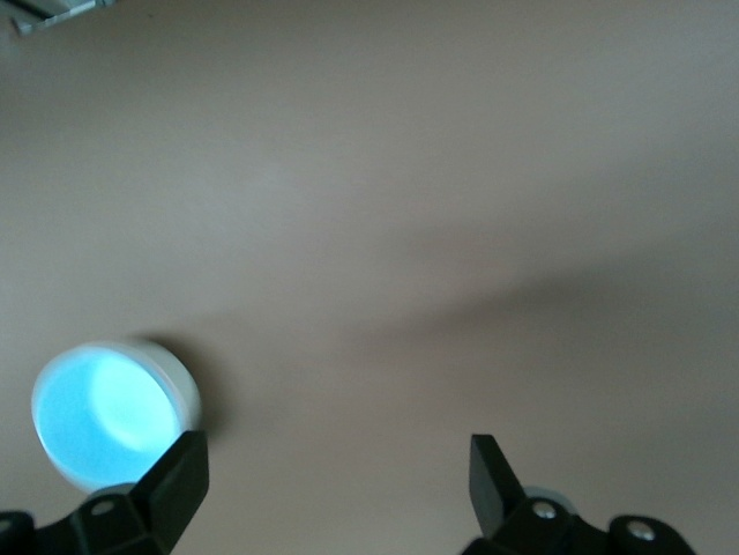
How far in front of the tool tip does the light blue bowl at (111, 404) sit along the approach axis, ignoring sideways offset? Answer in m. 0.235 meters
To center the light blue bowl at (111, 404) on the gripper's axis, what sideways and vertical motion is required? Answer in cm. left 22.5 centimeters / down 8.1 centimeters
